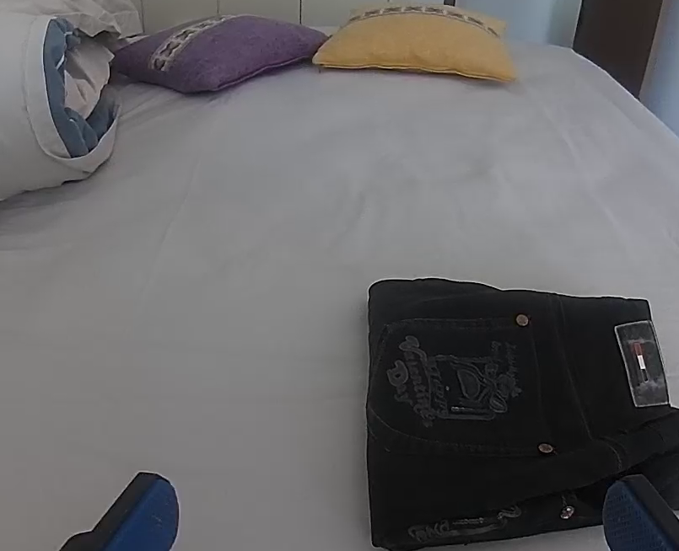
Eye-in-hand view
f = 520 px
Question: Estimate depth: the purple cushion at (x=219, y=53). Use centimetres. Round it. If it isn't there, say none.
Answer: 97 cm

Question: Estimate the camera's range to the surface at (x=64, y=222). Use centimetres. Round it.
Answer: 63 cm

